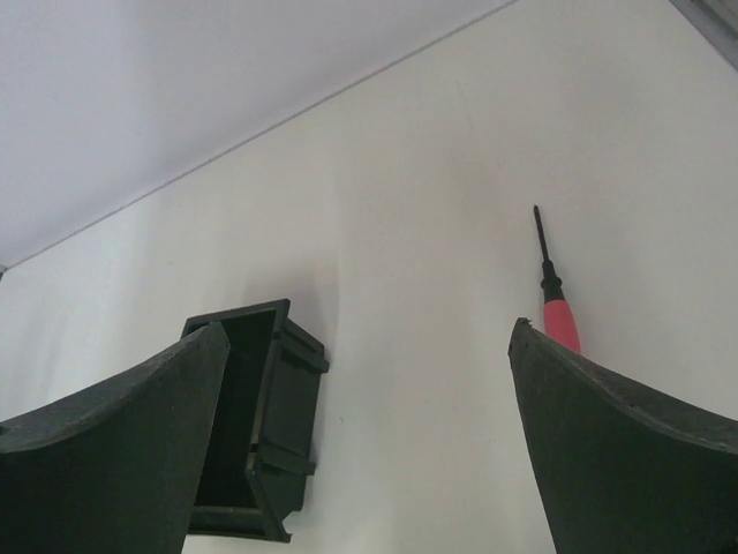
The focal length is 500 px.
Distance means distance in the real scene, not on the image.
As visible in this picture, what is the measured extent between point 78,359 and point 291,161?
37.8cm

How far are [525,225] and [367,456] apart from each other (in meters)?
0.229

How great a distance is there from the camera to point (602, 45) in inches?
18.82

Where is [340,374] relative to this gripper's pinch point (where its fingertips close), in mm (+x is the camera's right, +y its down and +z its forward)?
(-24, 68, 285)

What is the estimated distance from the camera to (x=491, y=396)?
36.1 centimetres

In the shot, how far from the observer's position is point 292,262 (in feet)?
1.765

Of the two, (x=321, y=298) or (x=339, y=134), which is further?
(x=339, y=134)

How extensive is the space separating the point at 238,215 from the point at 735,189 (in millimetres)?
510

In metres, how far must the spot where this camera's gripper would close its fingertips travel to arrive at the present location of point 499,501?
0.235

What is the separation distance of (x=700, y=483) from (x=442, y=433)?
316 mm

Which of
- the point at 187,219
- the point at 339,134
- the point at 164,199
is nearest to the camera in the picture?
the point at 339,134

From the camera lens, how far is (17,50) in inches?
24.62

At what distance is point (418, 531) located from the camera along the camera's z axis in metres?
0.340

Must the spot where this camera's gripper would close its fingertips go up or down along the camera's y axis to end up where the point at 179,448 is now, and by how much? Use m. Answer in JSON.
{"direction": "down", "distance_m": 0.022}

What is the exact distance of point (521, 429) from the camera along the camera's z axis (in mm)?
340

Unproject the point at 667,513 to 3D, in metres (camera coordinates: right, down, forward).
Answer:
(0.043, 0.034, 0.070)

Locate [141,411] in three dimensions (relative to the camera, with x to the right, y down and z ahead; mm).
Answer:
(-43, 25, 93)

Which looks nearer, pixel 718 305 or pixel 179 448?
pixel 179 448

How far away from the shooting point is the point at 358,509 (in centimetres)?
36.7

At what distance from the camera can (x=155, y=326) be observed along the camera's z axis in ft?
1.973

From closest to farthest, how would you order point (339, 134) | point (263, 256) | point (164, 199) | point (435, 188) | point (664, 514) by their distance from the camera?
point (664, 514), point (435, 188), point (263, 256), point (339, 134), point (164, 199)

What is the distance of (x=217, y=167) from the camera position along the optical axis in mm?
708

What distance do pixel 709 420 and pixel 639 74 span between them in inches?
17.93

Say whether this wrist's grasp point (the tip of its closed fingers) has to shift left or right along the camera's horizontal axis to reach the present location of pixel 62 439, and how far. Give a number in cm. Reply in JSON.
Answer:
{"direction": "left", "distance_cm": 4.3}

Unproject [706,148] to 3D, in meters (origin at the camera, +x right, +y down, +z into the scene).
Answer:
(0.259, -0.099, 0.376)

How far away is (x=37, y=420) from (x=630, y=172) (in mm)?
426

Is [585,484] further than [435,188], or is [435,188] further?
[435,188]
